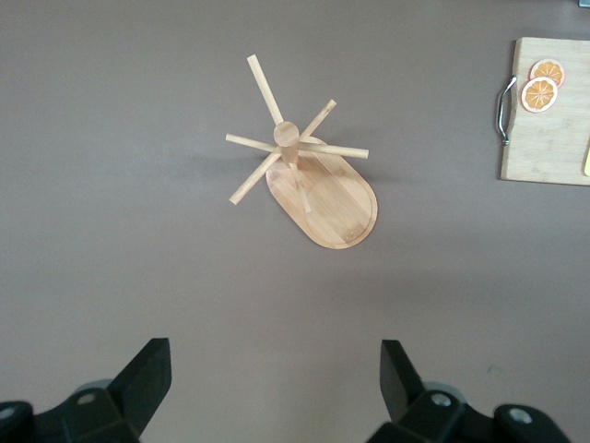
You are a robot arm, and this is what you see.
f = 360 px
true distance the point at column 300, row 251 to the point at column 423, row 94 (mm) = 347
distance the point at column 25, row 366 to the point at column 156, row 28 (mm) = 655
sensor-to-point at column 423, row 94 distance (mm) = 617
the point at column 156, row 28 depth from viewpoint (mm) = 603
depth reading for the point at column 25, row 366 (mm) = 657
dist the point at column 53, row 404 to the point at column 564, row 65 (mm) = 1094
range to the point at column 274, row 295 (mm) = 648
